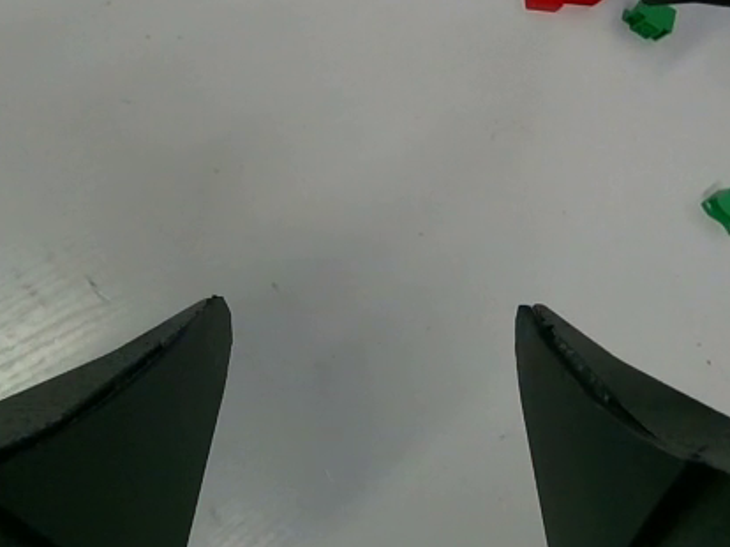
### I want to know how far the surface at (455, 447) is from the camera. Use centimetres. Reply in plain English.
From where the picture was taken, the surface at (455, 447) is about 38.3 cm away.

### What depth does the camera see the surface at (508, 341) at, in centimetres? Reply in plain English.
Relative to the camera, the surface at (508, 341) sits at a depth of 40.1 cm.

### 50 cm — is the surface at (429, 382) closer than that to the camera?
yes

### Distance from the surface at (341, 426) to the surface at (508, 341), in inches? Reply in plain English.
Between the surface at (508, 341) and the surface at (341, 426), the distance is 4.4 in.

